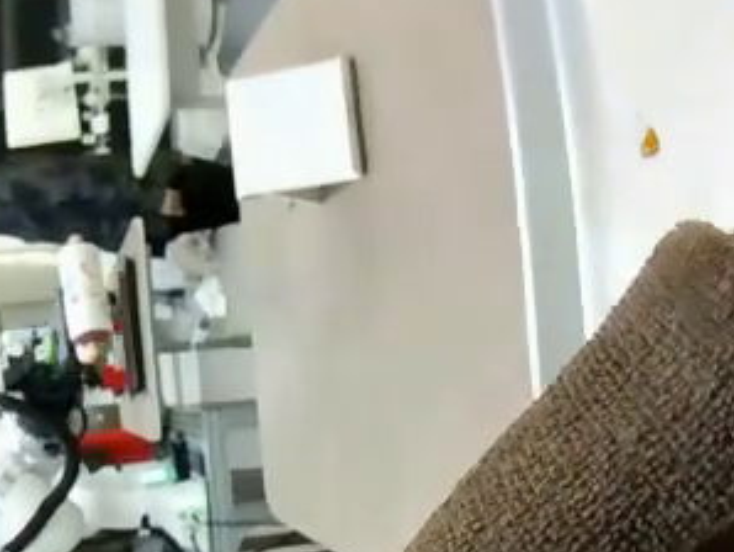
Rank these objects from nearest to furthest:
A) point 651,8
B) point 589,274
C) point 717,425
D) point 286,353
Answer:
1. point 717,425
2. point 651,8
3. point 589,274
4. point 286,353

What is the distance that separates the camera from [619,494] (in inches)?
4.39

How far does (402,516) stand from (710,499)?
0.62 m

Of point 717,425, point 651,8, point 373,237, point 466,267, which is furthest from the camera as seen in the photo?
point 373,237

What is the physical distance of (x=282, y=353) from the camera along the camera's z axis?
1039 mm

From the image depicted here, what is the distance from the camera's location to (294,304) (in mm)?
969

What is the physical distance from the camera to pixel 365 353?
768mm

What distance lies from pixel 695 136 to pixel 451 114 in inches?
9.51

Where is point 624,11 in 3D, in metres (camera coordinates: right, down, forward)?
(0.125, -0.128, 0.411)

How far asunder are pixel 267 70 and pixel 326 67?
0.27 meters

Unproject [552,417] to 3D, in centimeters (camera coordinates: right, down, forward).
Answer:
(2.6, 1.9, 12.1)

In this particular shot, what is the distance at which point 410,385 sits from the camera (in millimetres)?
680

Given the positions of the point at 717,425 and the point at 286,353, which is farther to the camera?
the point at 286,353

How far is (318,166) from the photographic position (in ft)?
2.48

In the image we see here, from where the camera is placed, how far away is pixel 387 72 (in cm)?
68.7

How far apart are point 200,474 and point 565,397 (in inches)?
92.78

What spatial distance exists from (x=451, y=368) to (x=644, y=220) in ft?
0.77

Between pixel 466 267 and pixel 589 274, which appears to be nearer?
pixel 589 274

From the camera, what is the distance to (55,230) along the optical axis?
2502mm

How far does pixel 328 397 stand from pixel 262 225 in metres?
0.30

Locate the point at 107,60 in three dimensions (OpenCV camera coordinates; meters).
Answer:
(-1.450, -1.273, 4.952)

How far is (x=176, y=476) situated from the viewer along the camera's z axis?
266.1cm

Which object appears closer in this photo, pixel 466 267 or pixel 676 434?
pixel 676 434
